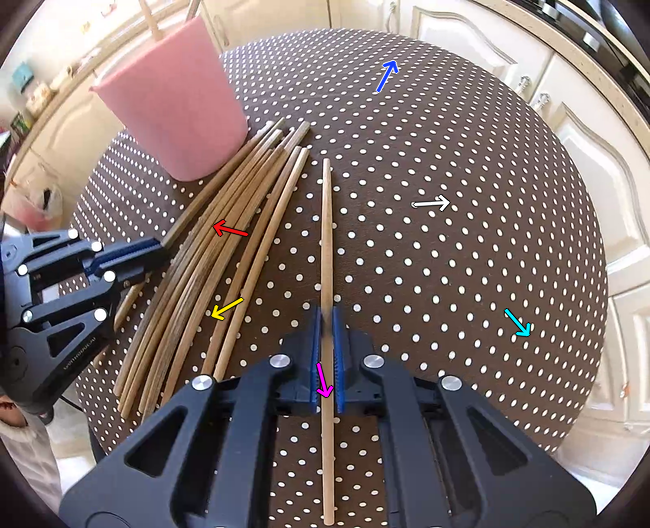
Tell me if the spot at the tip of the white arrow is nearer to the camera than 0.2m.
yes
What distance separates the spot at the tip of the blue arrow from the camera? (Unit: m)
0.186m
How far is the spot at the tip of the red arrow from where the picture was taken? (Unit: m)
0.140m
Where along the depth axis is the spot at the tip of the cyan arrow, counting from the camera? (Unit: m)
0.103m
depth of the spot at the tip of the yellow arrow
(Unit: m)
0.127m
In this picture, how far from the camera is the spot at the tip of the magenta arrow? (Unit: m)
0.106m
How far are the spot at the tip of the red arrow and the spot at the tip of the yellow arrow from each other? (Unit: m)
0.053m
